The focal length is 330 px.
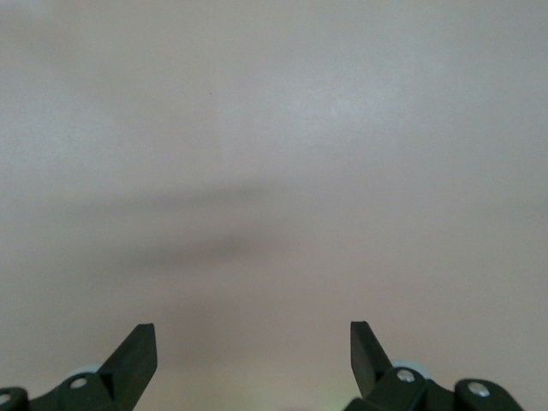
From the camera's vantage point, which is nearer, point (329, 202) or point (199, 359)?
point (329, 202)

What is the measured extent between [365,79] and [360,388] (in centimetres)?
52.0

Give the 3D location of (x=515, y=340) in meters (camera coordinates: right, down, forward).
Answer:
(0.465, 0.260, 0.639)

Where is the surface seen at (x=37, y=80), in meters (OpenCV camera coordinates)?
(-0.409, -0.216, 0.562)

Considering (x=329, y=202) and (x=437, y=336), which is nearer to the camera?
(x=329, y=202)

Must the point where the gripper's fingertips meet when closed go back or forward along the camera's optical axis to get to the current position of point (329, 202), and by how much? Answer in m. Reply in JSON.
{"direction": "forward", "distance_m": 0.433}

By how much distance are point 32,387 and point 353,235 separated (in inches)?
27.67

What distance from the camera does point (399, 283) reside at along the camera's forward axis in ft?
2.038

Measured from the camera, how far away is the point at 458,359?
25.50 inches

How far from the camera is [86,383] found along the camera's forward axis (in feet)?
0.341

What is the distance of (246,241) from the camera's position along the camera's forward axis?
2.005 feet

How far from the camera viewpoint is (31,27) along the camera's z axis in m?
0.547

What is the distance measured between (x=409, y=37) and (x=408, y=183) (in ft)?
0.795

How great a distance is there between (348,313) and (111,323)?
1.501ft

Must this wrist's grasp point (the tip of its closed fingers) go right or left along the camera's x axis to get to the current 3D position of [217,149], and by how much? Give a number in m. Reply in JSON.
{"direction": "left", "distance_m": 0.091}

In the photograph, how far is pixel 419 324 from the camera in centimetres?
63.6

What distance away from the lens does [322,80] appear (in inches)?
21.83

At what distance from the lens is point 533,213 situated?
1.938ft

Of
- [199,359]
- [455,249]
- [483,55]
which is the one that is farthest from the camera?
[199,359]

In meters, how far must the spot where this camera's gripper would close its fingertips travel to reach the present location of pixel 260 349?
0.531

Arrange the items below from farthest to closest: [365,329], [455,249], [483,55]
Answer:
[455,249] > [483,55] > [365,329]

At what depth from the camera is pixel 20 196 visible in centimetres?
59.5

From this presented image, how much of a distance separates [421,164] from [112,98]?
21.55 inches

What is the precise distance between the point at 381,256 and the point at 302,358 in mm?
254

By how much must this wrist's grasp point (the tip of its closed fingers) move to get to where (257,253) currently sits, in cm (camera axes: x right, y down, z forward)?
(-2.4, 2.6, 45.1)

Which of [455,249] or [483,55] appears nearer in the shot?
[483,55]

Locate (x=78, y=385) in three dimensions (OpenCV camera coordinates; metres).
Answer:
(-0.062, 0.056, 0.102)
